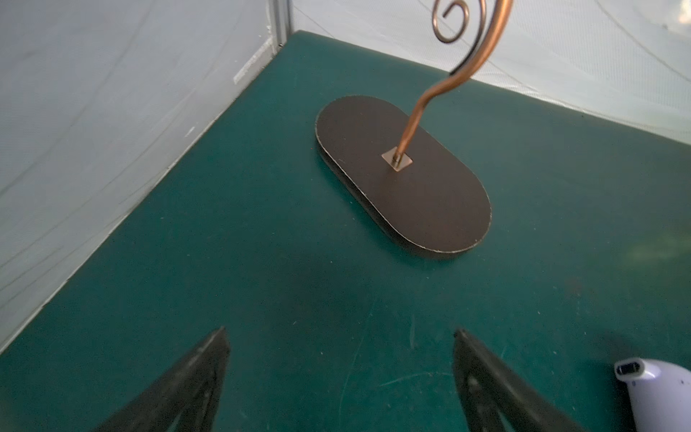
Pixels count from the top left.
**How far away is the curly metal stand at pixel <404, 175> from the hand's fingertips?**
18.4 centimeters

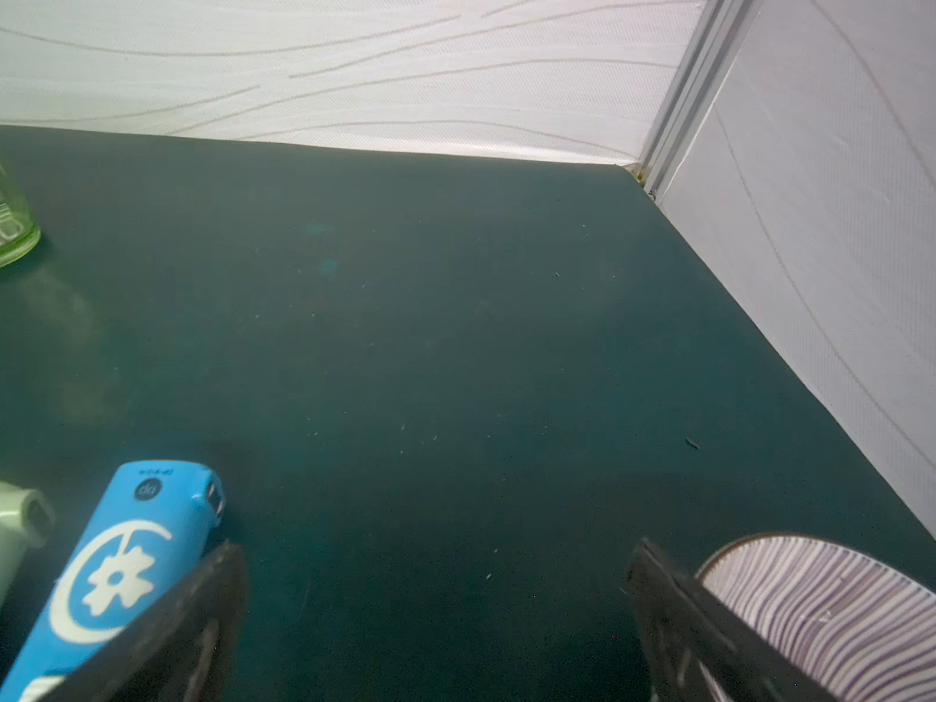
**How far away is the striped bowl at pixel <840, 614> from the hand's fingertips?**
13.4 centimeters

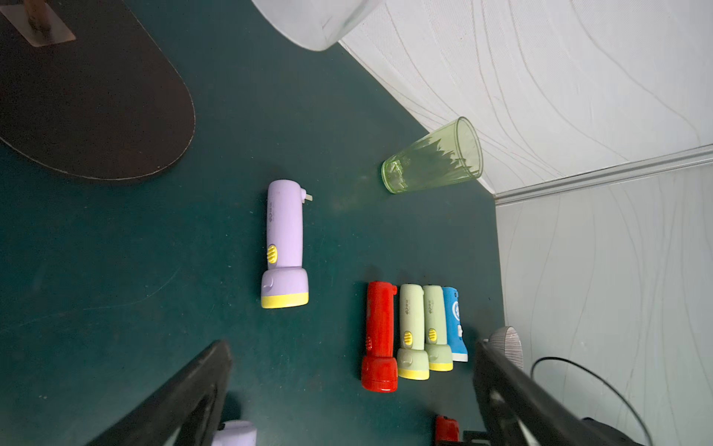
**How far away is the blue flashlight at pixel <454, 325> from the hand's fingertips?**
40.7 centimeters

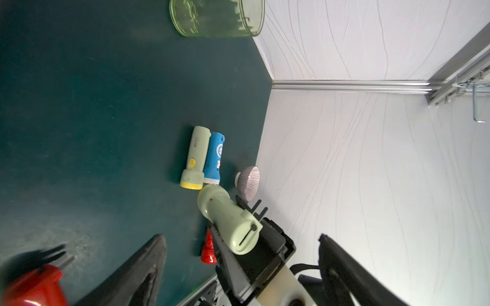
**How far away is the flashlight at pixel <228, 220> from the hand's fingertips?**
10.3 centimeters

